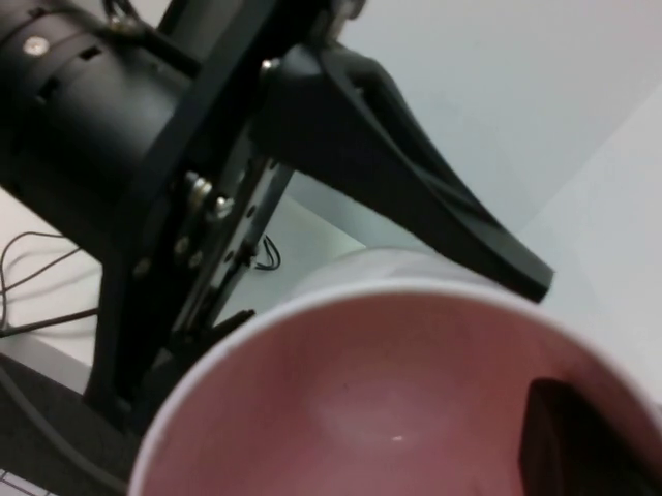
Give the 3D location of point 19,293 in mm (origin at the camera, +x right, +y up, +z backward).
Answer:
(-323, -41, -671)

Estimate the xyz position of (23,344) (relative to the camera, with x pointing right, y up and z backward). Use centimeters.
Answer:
(-30.3, -9.0, -63.7)

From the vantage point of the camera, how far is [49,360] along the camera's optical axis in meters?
0.647

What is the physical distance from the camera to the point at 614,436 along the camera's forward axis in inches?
3.67

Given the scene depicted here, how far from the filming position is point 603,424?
0.316ft

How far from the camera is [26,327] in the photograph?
2.084 feet

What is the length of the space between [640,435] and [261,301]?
825mm

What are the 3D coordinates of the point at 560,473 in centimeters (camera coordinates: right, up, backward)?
(3.1, -2.8, -8.2)

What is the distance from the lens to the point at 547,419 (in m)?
0.098

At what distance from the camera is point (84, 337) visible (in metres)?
0.670

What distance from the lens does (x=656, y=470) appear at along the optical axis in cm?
8.8

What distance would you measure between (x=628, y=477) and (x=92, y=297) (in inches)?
28.06

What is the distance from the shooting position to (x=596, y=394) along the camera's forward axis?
4.10 inches

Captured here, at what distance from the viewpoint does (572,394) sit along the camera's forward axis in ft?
0.348
